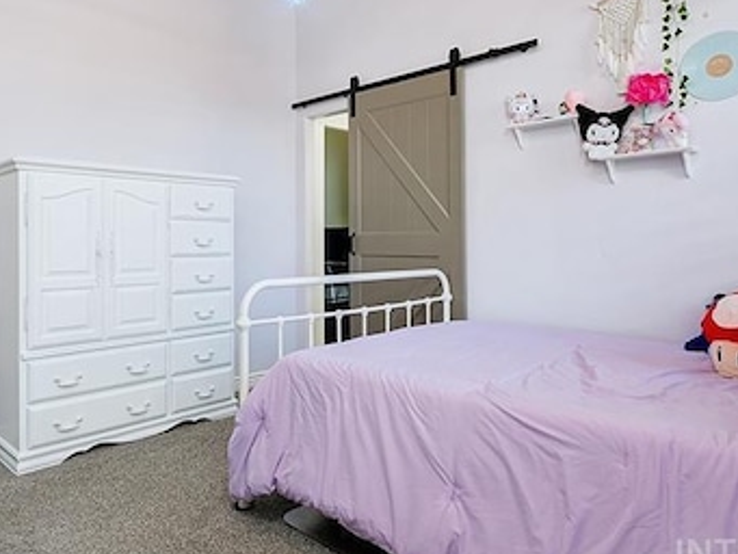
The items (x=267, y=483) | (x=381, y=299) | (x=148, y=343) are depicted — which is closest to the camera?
(x=267, y=483)

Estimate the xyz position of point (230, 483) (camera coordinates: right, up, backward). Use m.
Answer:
(-0.55, -0.79, -2.19)

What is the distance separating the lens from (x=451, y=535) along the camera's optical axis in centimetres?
160

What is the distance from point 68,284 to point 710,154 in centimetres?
297

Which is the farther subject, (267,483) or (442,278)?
(442,278)

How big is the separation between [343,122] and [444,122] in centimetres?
138

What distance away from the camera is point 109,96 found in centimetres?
313

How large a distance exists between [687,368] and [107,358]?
2500mm

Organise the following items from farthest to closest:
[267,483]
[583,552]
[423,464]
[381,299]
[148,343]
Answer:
[381,299], [148,343], [267,483], [423,464], [583,552]

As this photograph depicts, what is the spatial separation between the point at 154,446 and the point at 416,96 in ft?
8.27

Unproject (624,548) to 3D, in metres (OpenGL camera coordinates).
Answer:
(0.54, -0.59, -1.36)

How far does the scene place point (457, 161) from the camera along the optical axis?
3.33 meters

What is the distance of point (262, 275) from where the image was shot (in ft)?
13.5

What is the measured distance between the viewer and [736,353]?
6.21 ft

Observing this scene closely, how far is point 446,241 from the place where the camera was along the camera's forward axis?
3.41 meters

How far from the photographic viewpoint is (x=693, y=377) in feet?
6.15

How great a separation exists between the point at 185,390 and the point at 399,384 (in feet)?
6.03

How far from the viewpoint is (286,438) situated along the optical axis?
6.62ft

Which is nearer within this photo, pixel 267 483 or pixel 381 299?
pixel 267 483

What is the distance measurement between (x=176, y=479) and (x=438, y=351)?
132cm

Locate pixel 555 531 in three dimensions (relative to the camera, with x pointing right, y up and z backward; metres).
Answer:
(0.42, -0.59, -1.44)

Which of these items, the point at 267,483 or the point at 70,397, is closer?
the point at 267,483

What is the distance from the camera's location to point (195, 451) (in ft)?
9.26
